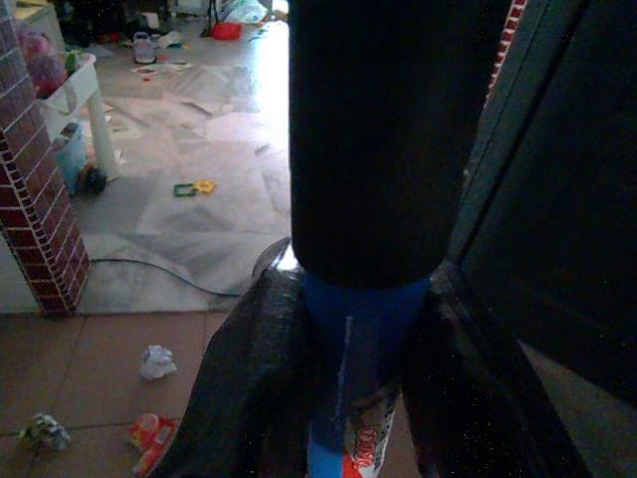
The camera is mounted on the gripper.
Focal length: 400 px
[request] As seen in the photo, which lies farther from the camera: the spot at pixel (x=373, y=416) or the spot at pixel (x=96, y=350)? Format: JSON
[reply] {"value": "spot at pixel (x=96, y=350)"}
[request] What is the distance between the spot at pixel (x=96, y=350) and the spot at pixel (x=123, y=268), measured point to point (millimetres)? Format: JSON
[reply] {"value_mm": 269}
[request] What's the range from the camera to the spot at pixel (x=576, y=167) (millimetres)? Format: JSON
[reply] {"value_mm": 860}
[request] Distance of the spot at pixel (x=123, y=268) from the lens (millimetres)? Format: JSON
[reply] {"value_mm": 1145}
